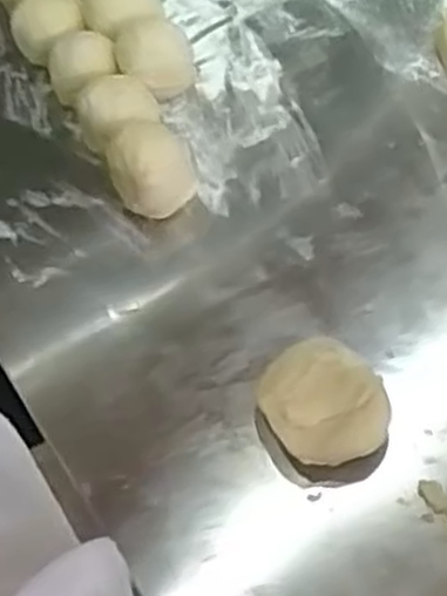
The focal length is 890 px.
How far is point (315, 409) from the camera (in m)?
0.488
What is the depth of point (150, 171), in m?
0.562
